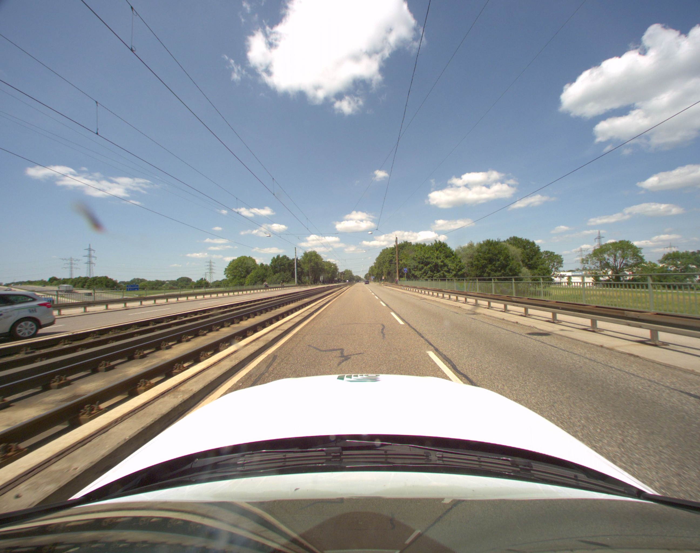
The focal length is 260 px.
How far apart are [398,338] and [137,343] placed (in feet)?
20.4

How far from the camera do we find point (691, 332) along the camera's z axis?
4401 millimetres

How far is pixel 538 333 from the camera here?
686 cm

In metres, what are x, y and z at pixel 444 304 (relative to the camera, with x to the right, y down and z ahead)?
(4.99, 1.64, 14.59)

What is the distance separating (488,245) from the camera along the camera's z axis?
68.0 metres

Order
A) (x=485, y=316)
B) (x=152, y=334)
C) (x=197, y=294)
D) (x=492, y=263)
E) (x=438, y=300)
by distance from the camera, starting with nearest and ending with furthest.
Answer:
(x=152, y=334), (x=485, y=316), (x=438, y=300), (x=197, y=294), (x=492, y=263)

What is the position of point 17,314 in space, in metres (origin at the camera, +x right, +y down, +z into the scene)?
(-9.76, 1.12, 7.56)

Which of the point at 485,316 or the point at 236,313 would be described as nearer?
the point at 485,316

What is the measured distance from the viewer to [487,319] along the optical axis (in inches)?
363

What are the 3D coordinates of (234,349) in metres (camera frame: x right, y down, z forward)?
(-2.48, 1.51, 5.39)

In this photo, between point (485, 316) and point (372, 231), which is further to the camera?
point (372, 231)

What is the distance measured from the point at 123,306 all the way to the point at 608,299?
1120 inches

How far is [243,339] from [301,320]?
2.50 metres

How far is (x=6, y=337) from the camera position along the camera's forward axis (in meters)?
7.33

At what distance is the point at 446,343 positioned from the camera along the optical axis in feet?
19.7

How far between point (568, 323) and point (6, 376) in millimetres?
12108

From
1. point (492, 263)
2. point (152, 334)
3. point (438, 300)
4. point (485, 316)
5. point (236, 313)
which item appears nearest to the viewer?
point (152, 334)

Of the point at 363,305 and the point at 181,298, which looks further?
the point at 181,298

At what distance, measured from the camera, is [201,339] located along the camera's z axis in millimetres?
7137

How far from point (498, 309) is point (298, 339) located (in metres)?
9.12

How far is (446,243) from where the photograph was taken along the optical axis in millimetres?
57489

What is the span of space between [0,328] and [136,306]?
13504mm

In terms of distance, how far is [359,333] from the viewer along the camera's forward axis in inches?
282
